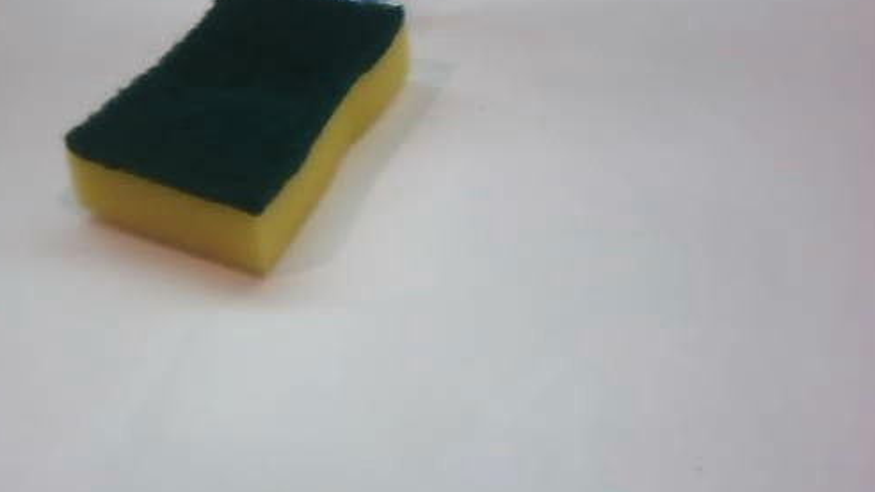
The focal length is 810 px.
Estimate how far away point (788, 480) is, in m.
0.182
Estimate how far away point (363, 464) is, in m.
0.193
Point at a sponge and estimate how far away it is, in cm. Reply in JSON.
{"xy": [237, 118], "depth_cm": 24.6}
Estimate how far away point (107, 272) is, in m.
0.244
